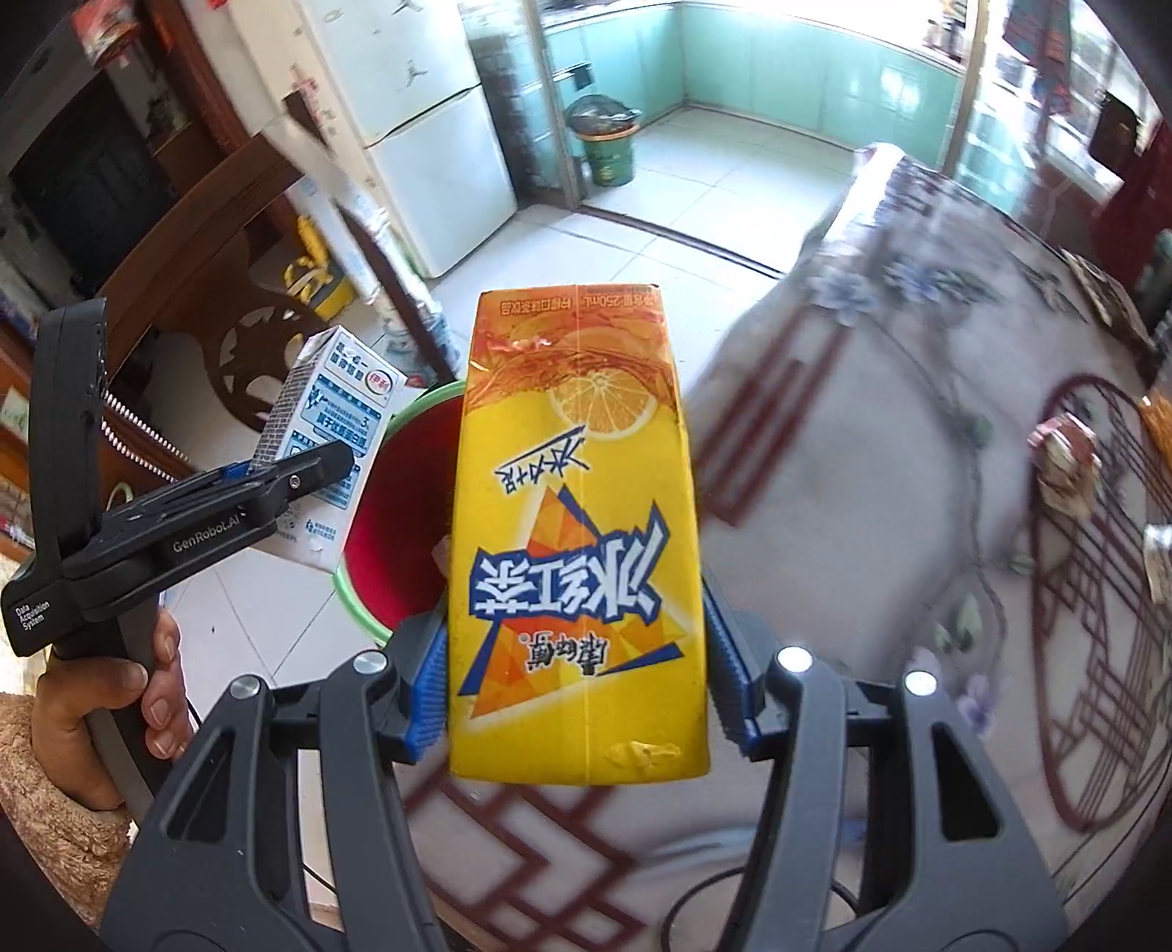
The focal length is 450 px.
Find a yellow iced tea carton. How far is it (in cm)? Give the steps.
Pixel: (578, 556)
Edges: (450, 538), (698, 532)
Size in pixels = sqrt((698 - 450)^2 + (538 - 532)^2) = 248 px
Physical size: about 5.5 cm
Depth = focal length * physical size / size in pixels = 450 * 5.5 / 248 = 10.0 cm
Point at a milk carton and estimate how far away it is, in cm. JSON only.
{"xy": [326, 433], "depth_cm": 18.4}
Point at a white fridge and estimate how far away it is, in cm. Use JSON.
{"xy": [433, 139], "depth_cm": 114.6}
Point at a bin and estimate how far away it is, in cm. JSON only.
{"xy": [395, 512], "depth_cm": 43.0}
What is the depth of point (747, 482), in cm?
23.8
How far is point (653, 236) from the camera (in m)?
1.461
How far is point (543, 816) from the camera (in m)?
0.173
